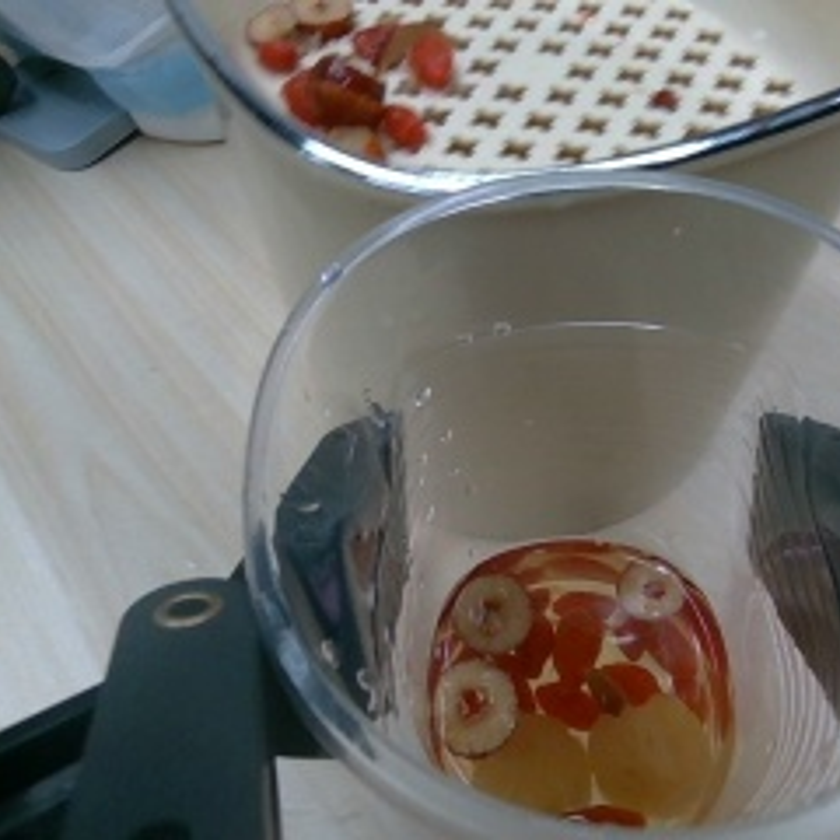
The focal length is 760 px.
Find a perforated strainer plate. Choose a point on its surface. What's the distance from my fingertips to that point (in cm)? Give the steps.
Where the fingertips would meet: at (573, 478), depth ~ 11.2 cm
Perforated strainer plate: at (593, 78), depth ~ 17.3 cm
Ahead = object depth - fingertip depth = 17.3 - 11.2 = 6.1 cm
Right of the fingertips ~ 1.0 cm
Down from the fingertips ~ -8.7 cm
Distance = sqrt(ahead**2 + right**2 + down**2) = sqrt(6.1**2 + 1.0**2 + (-8.7)**2) = 10.7 cm
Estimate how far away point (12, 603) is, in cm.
20.3
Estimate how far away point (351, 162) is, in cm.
8.8
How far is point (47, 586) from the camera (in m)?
0.21
